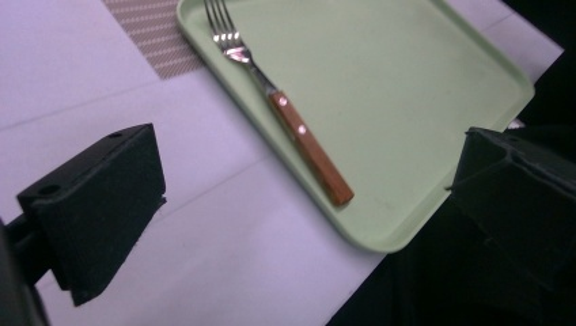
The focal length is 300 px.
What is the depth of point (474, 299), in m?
0.209
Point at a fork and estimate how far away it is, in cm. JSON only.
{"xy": [227, 37], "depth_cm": 25.6}
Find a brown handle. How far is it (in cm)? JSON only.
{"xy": [341, 193], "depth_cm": 20.7}
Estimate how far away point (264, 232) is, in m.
0.186
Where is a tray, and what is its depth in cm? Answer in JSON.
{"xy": [393, 78], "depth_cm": 30.8}
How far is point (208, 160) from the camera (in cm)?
19.7
